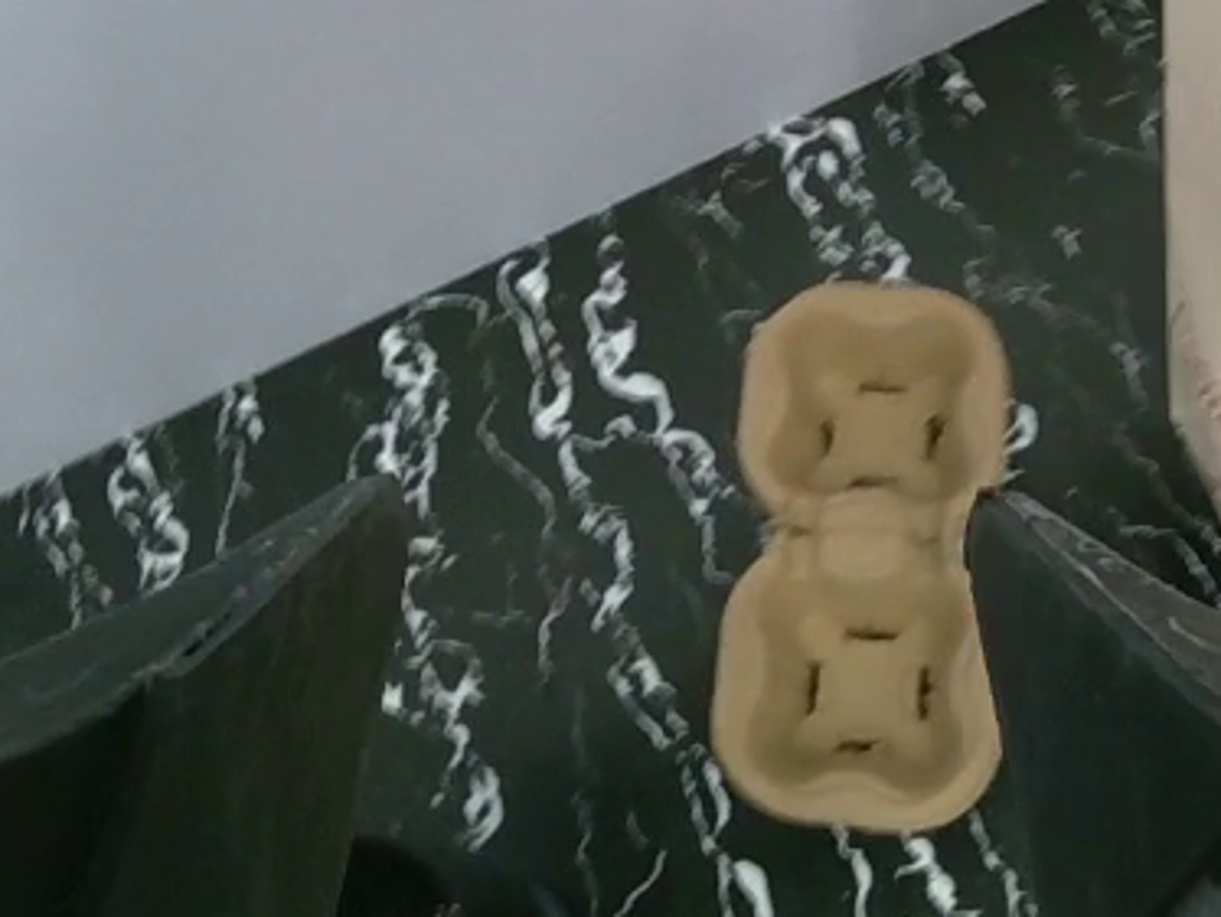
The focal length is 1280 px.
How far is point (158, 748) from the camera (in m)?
0.082
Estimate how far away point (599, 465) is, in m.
0.614
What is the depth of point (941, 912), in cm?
49.7
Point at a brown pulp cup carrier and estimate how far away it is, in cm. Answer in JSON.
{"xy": [866, 556], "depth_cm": 49.2}
